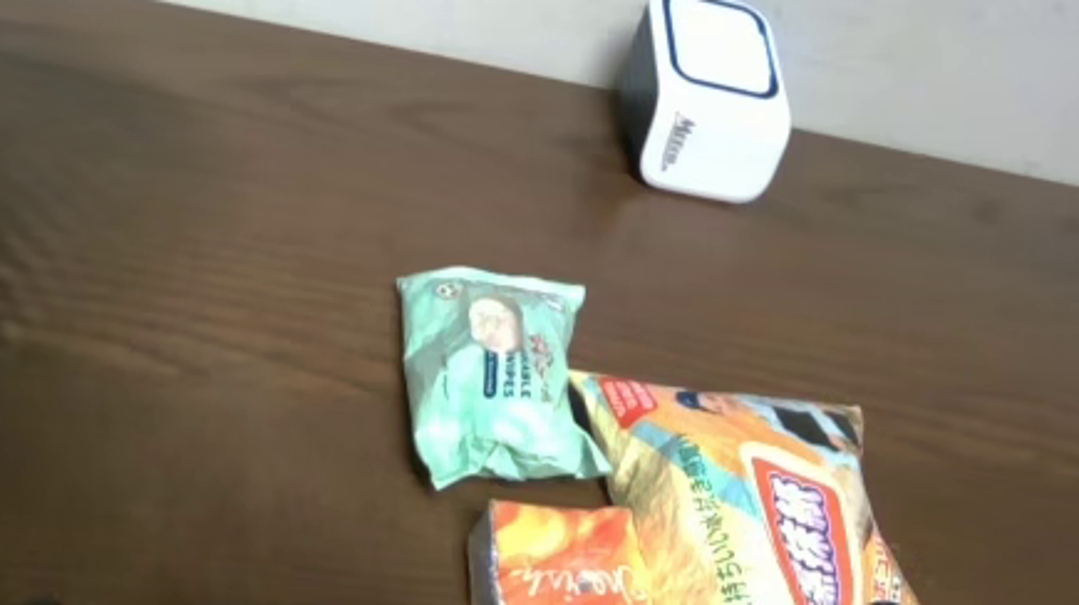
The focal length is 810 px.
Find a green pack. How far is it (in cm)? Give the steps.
Pixel: (489, 323)
Edges: (407, 388), (567, 366)
Size in pixels = sqrt((567 - 407)^2 + (388 - 366)^2) = 162 px
True size: about 6.2 cm
Depth = focal length * true size / size in pixels = 810 * 6.2 / 162 = 31.0 cm
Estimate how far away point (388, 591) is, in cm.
26.0
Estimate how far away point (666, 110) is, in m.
0.468
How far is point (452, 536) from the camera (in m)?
0.281
